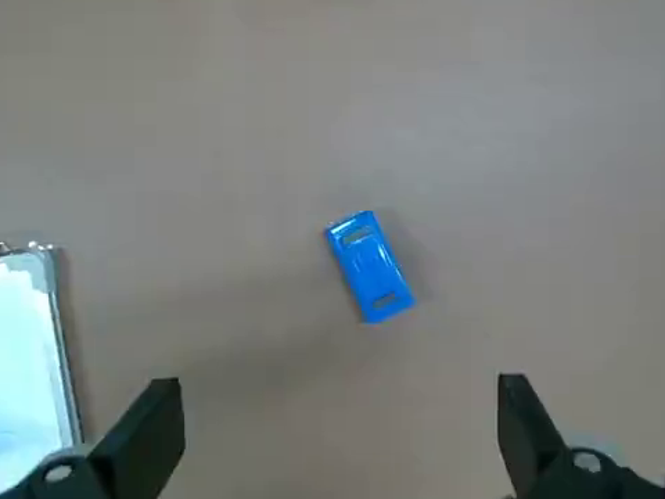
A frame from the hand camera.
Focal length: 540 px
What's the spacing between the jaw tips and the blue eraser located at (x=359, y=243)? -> 385mm
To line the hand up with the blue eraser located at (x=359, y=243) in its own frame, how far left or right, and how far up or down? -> left by 8mm / down by 42mm
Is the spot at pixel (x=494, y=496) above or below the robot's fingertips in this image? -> below
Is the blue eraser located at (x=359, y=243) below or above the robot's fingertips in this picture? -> above
